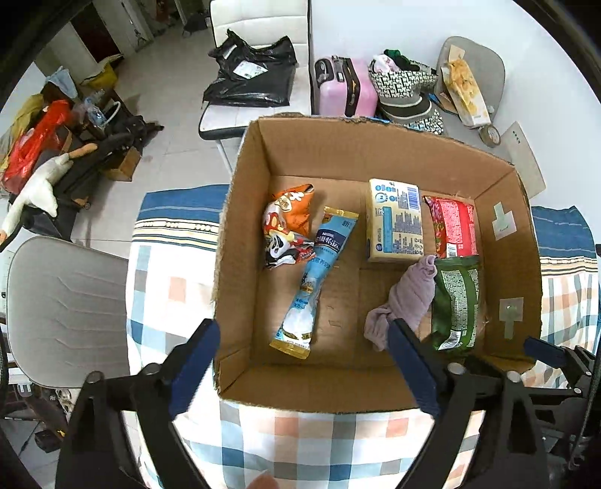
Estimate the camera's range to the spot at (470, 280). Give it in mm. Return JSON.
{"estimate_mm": 218}
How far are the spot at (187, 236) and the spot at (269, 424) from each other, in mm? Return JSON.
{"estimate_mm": 269}
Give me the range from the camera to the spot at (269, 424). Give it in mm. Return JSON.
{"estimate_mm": 232}
